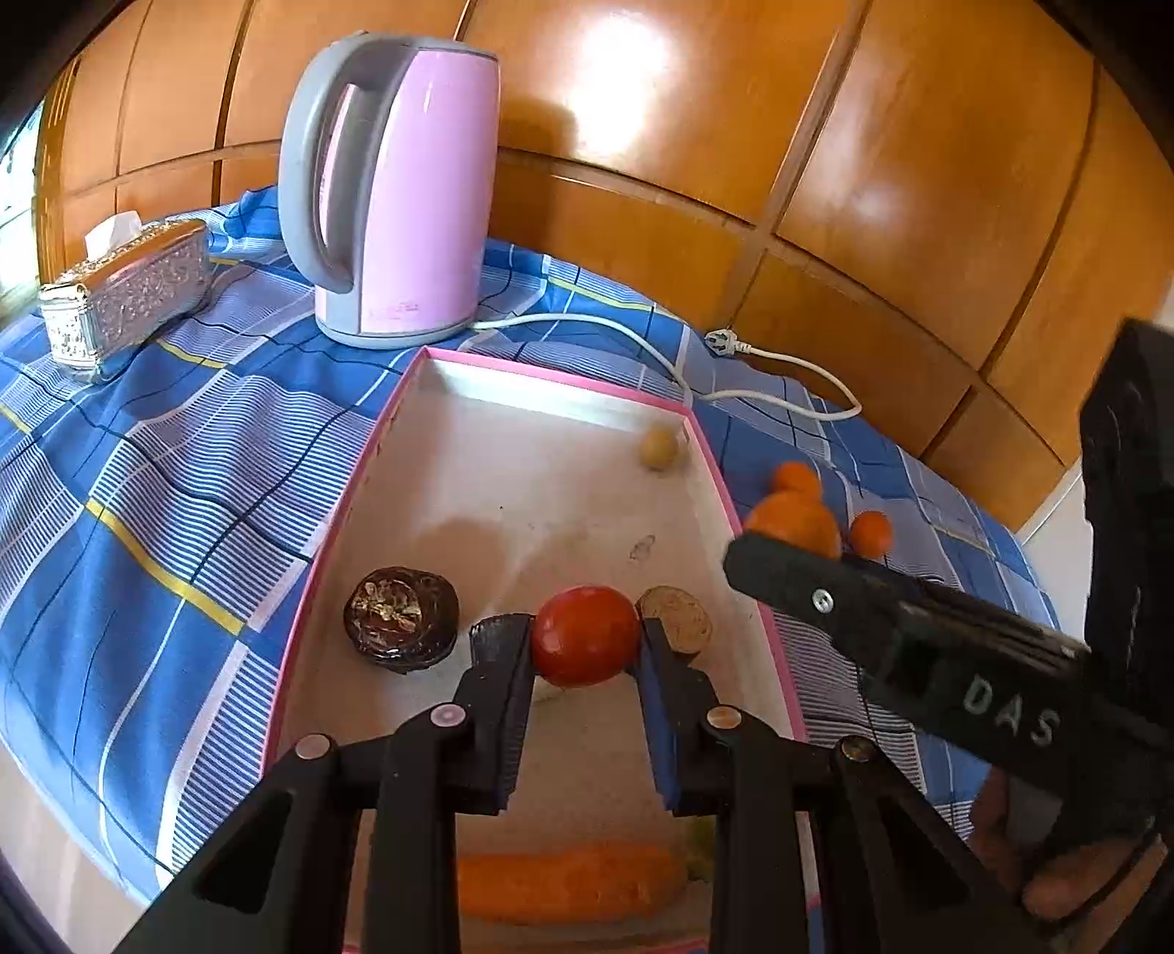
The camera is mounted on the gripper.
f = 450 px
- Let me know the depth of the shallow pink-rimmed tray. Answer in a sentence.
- Relative to the camera, the shallow pink-rimmed tray sits at a depth of 24.2 centimetres.
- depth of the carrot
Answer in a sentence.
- The camera is separated from the carrot by 9.7 centimetres.
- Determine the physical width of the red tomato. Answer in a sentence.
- The estimated width of the red tomato is 2.7 centimetres.
